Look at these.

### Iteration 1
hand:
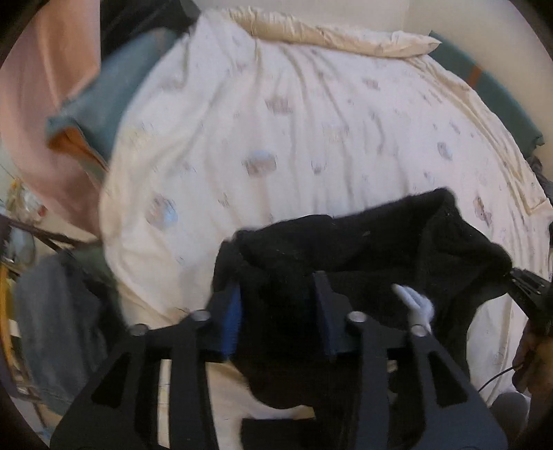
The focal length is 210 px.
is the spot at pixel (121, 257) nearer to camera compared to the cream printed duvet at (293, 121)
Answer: Yes

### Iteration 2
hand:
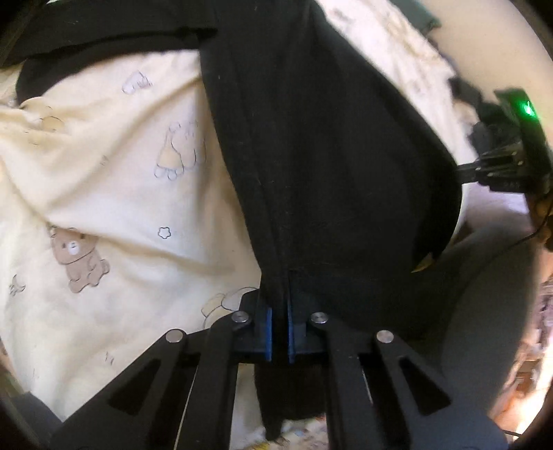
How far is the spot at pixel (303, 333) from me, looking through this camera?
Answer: 0.073 m
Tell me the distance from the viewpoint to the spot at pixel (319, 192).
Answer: 0.182 m
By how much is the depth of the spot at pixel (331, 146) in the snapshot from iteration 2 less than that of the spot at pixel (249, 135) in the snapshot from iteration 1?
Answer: 0.162 m

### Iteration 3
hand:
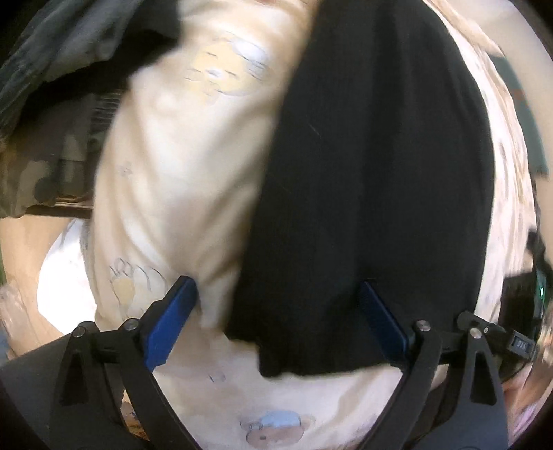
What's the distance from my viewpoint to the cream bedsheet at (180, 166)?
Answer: 0.096 m
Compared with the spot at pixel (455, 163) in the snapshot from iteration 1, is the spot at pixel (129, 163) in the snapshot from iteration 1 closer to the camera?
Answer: Yes
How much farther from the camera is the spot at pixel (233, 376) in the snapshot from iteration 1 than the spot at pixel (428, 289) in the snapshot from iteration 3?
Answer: 0.090 m
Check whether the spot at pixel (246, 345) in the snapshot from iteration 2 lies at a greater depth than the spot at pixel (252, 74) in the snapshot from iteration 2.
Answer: No
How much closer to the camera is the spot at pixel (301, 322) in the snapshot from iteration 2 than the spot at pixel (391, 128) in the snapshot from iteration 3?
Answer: 0.025 m
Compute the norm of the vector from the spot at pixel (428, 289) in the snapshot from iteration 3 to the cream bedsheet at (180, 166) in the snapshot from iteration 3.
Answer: 0.164 m
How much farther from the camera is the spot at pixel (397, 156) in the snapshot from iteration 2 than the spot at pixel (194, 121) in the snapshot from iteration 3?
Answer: 0.104 m
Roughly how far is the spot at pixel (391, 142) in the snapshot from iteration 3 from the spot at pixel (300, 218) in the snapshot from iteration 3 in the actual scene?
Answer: 0.071 m
